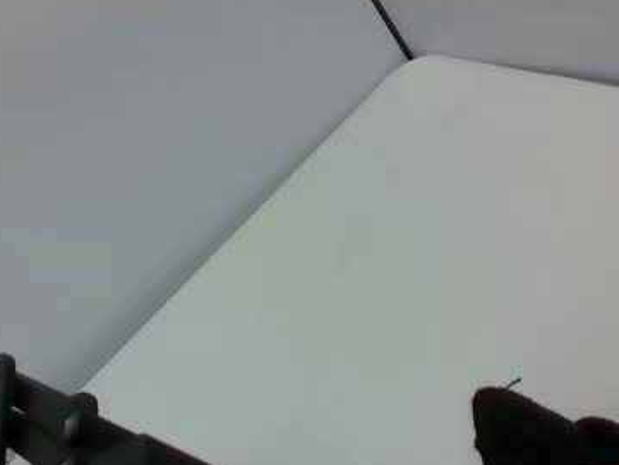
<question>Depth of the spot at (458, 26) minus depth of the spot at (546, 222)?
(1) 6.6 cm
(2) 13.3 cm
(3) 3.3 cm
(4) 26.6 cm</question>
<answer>(2)</answer>
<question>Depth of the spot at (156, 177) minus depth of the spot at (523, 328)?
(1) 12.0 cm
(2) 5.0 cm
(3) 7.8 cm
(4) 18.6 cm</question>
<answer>(4)</answer>
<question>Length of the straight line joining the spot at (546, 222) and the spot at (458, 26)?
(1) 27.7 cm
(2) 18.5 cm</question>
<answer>(2)</answer>
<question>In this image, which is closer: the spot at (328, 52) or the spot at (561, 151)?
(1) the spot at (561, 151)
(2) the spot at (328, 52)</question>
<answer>(1)</answer>
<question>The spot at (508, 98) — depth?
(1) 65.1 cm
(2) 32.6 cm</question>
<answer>(1)</answer>
